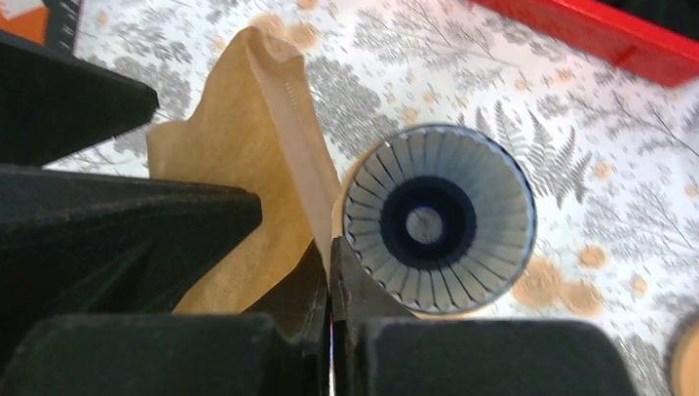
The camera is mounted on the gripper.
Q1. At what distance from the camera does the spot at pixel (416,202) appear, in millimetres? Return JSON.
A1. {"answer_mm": 278}

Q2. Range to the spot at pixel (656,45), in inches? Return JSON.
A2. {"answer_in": 13.0}

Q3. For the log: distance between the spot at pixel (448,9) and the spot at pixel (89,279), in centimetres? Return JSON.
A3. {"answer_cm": 43.3}

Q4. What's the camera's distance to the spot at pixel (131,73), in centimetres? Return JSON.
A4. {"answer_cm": 44.9}

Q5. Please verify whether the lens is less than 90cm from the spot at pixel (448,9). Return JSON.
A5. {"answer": true}

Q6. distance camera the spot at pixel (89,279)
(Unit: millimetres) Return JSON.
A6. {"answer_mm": 75}

